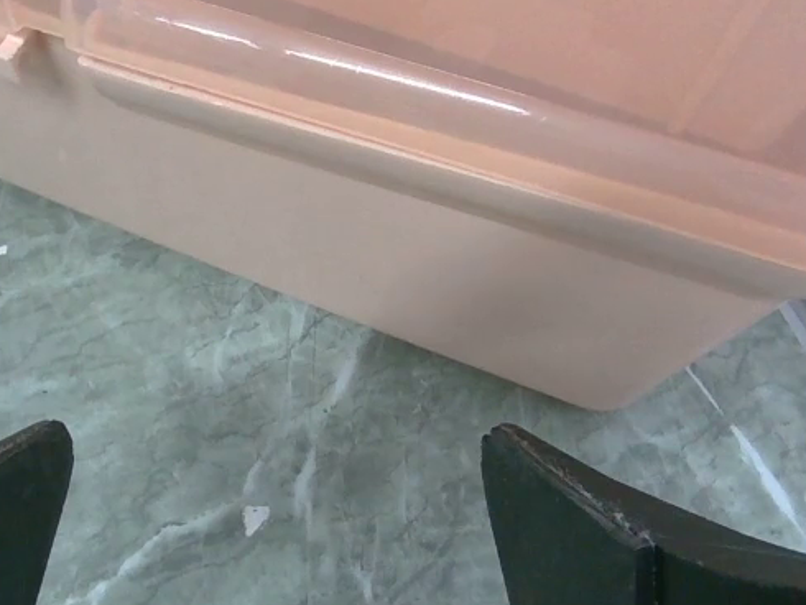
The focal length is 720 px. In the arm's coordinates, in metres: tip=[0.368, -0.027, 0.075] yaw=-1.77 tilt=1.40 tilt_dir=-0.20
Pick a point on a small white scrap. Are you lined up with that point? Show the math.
Small white scrap: pixel (254, 513)
Spot straight below the gripper: (284, 532)
Gap right in the picture ≈ -0.008 m
Gap up in the picture ≈ 0.005 m
Picture right, in the arm's axes = (cos(yaw), sin(yaw)) = (cos(-1.77), sin(-1.77)) = (-0.198, -0.980)
Picture up, in the arm's axes = (-sin(yaw), cos(yaw)) = (0.980, -0.198)
Move = gap right × picture right + gap up × picture up = -0.008 × (-0.198, -0.980) + 0.005 × (0.980, -0.198) = (0.006, 0.007) m
Target = tip + move = (0.368, -0.027) + (0.006, 0.007) = (0.374, -0.020) m
Length of the move = √(0.006² + 0.007²) = 0.009 m
Lined up (within 0.02 m)? 0.009 < 0.02, so yes
